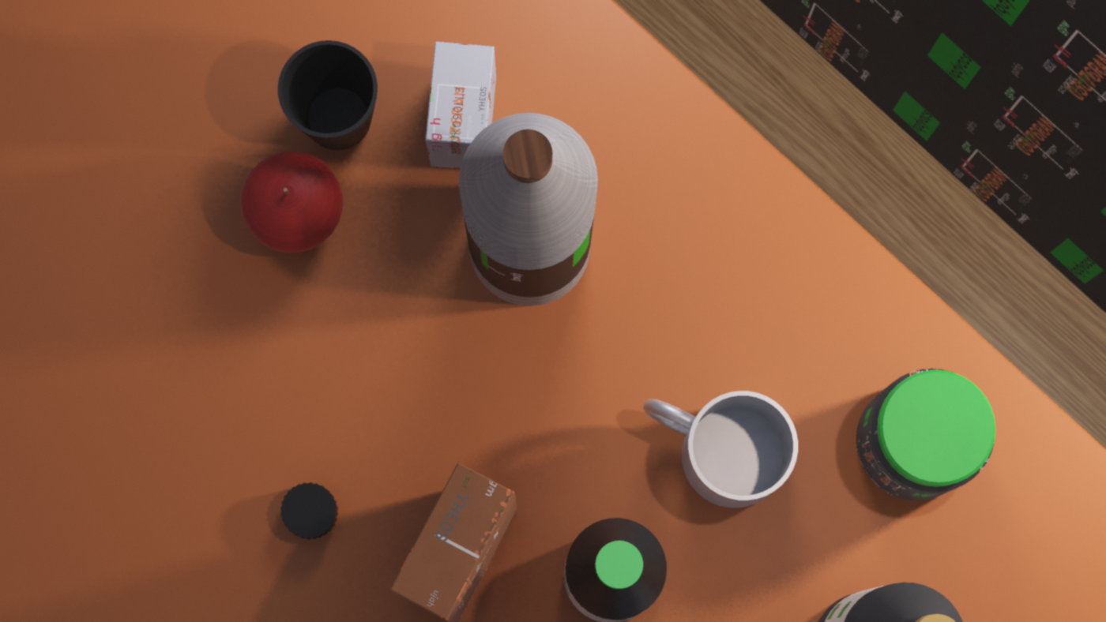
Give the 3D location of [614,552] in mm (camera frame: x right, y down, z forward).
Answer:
(39, 154, 1485)

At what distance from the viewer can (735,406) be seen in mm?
1681

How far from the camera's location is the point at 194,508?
167.9 cm

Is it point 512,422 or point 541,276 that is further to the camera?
point 512,422

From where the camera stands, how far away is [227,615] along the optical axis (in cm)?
166.8

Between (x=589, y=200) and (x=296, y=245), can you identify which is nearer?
(x=589, y=200)

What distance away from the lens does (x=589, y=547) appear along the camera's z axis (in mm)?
1523

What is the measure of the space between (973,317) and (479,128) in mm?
1120

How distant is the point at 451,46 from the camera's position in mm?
1644

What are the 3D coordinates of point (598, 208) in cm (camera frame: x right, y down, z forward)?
(3.3, -7.5, 171.5)

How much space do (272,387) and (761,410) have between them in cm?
35.3

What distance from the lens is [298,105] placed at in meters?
1.688

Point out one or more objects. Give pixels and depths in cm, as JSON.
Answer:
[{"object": "cap", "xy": [309, 511], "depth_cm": 166.2}, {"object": "box", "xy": [459, 100], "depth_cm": 163.8}]

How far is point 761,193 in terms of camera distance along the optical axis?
5.634 ft

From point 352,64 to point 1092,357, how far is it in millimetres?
1224

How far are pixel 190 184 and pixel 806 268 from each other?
1.494ft

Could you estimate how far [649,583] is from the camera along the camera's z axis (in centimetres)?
152.3

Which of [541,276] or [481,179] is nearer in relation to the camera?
[481,179]
